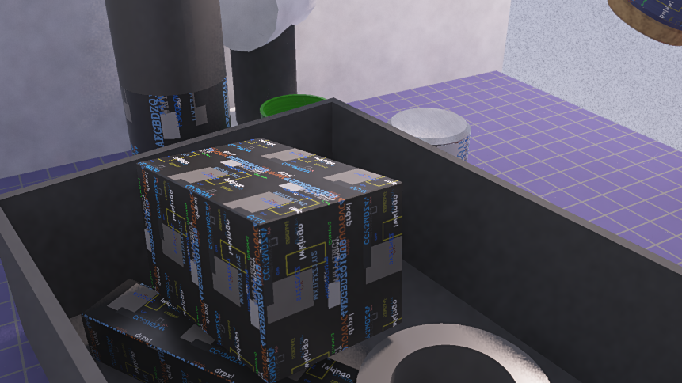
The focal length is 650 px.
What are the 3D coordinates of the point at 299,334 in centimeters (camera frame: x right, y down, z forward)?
(-2.4, 8.0, 36.4)

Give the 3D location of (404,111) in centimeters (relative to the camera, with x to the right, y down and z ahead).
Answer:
(5.8, -7.3, 59.2)

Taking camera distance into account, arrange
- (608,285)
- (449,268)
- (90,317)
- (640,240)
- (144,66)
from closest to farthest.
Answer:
(608,285), (90,317), (144,66), (449,268), (640,240)

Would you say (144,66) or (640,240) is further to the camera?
(640,240)

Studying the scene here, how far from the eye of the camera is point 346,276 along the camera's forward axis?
377mm

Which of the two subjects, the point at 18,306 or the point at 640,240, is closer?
the point at 18,306

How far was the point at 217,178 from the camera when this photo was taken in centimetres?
40.3

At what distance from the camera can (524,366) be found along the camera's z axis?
1.307ft

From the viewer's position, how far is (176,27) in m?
0.483

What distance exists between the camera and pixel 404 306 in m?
0.520

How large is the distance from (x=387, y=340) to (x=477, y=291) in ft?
0.394

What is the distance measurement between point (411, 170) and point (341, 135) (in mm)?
93

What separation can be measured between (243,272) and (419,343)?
5.19 inches

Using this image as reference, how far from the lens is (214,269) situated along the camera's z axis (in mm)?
382

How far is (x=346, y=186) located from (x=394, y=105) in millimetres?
525

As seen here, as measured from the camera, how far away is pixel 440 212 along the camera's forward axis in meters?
0.515

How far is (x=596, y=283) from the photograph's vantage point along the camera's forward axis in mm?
414

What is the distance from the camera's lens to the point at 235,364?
408mm

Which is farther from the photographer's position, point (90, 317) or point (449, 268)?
point (449, 268)

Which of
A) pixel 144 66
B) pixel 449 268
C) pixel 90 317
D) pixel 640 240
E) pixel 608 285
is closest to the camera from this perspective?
pixel 608 285

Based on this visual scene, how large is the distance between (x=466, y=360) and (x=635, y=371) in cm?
10.6

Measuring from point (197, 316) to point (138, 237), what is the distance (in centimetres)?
13.0

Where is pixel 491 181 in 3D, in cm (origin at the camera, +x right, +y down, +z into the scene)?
(10.7, -0.7, 45.9)
